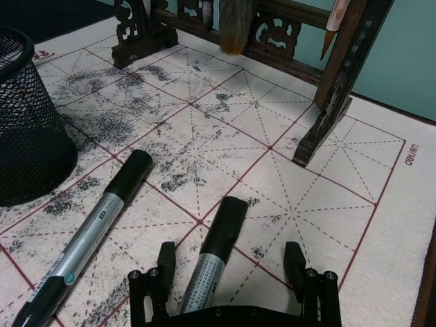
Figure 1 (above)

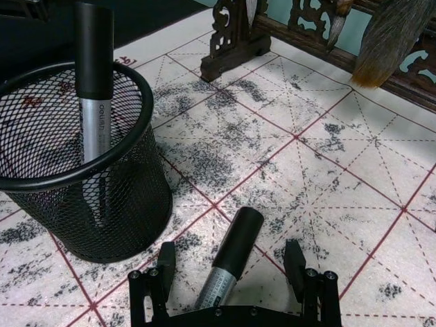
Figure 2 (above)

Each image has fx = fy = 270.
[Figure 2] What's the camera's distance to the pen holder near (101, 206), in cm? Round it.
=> 13 cm
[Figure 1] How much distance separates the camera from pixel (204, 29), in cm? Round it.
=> 28 cm
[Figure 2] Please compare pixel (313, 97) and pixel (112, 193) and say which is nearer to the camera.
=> pixel (112, 193)
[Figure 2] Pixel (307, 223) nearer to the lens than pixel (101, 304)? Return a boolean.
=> false
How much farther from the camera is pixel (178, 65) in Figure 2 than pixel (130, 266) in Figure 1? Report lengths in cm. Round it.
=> 14 cm
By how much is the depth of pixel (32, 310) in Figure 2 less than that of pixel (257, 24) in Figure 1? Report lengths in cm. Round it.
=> 8 cm
